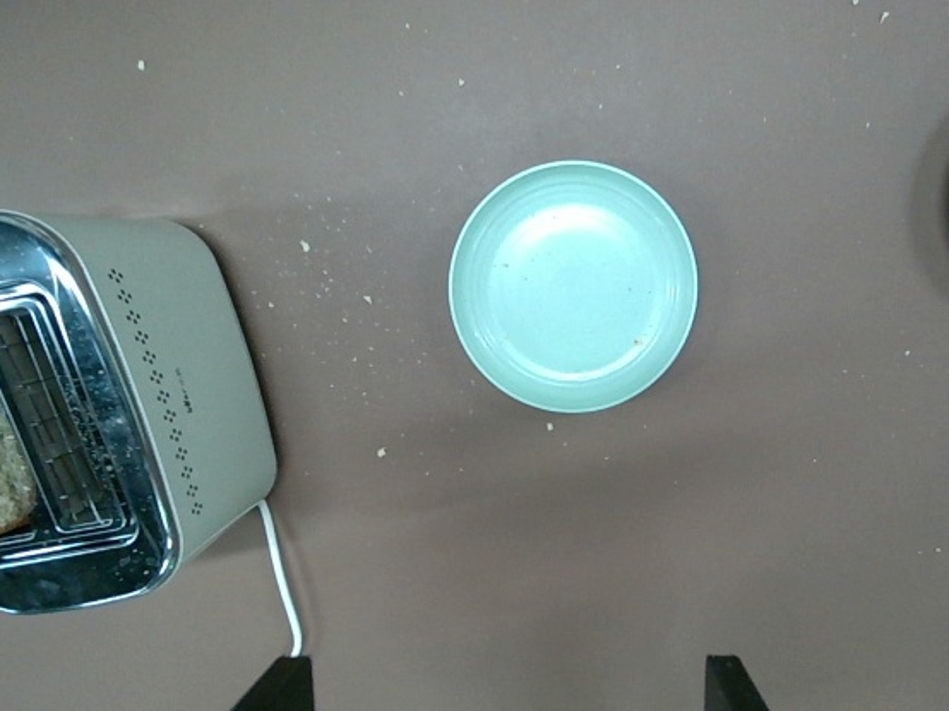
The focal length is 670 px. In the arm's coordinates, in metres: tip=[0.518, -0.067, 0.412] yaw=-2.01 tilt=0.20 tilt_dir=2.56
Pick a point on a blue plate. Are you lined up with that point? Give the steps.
Blue plate: pixel (572, 273)
Going straight down, the gripper lands at: (554, 352)
Offset right in the picture ~ 0.015 m
Offset up in the picture ~ 0.066 m
Picture right, in the arm's axes = (cos(yaw), sin(yaw)) = (cos(-2.01), sin(-2.01)) = (-0.425, -0.905)
Picture up, in the arm's axes = (-sin(yaw), cos(yaw)) = (0.905, -0.425)
Move = offset right * picture right + offset up * picture up = 0.015 * (-0.425, -0.905) + 0.066 * (0.905, -0.425) = (0.053, -0.042) m
Goal = tip + move = (0.518, -0.067) + (0.053, -0.042) = (0.571, -0.109) m
Length of the move = sqrt(0.053**2 + (-0.042)**2) = 0.068 m
Lined up (within 0.02 m)? 0.068 >= 0.02, so no
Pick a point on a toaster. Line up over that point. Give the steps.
Toaster: pixel (139, 449)
Going straight down, the gripper lands at: (554, 352)
Offset right in the picture ~ -0.251 m
Offset up in the picture ~ -0.023 m
Picture right, in the arm's axes = (cos(yaw), sin(yaw)) = (cos(-2.01), sin(-2.01)) = (-0.425, -0.905)
Picture up, in the arm's axes = (-sin(yaw), cos(yaw)) = (0.905, -0.425)
Move = offset right * picture right + offset up * picture up = -0.251 * (-0.425, -0.905) + (-0.023) * (0.905, -0.425) = (0.086, 0.237) m
Goal = tip + move = (0.518, -0.067) + (0.086, 0.237) = (0.604, 0.170) m
Length of the move = sqrt(0.086**2 + 0.237**2) = 0.252 m
Lined up before the move (within 0.02 m)? 0.252 >= 0.02, so no
